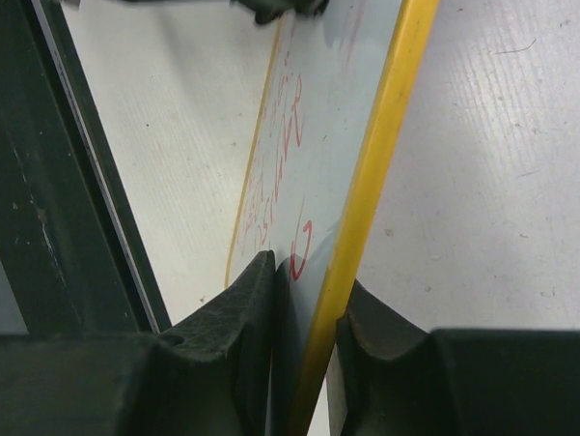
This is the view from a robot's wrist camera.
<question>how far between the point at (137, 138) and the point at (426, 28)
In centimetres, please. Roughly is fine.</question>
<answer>29</answer>
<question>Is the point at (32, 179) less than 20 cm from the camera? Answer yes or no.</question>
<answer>No</answer>
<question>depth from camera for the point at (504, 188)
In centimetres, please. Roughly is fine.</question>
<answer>24</answer>
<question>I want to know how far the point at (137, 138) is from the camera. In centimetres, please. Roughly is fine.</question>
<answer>32</answer>
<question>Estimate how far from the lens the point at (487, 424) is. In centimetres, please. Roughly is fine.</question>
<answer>3</answer>
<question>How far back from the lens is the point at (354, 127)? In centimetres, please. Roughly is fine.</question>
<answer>9</answer>
